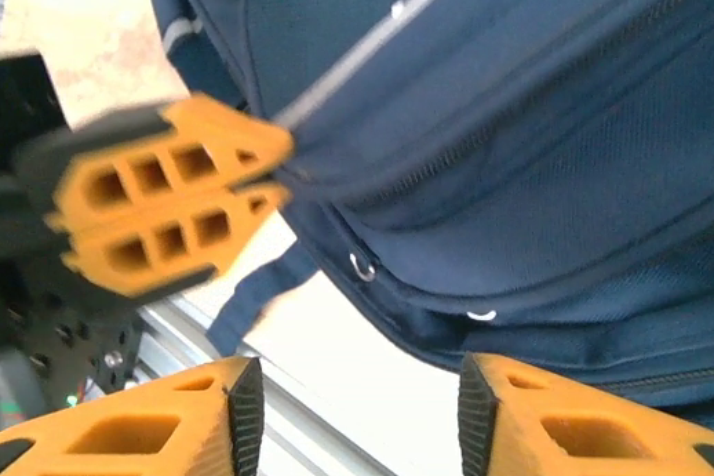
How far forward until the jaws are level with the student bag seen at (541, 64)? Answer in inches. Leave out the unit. 2.4
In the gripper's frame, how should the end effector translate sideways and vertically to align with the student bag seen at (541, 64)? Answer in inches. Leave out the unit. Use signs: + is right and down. 1.7, -1.6
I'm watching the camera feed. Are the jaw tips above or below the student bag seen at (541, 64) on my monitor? below
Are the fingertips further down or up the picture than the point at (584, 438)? up
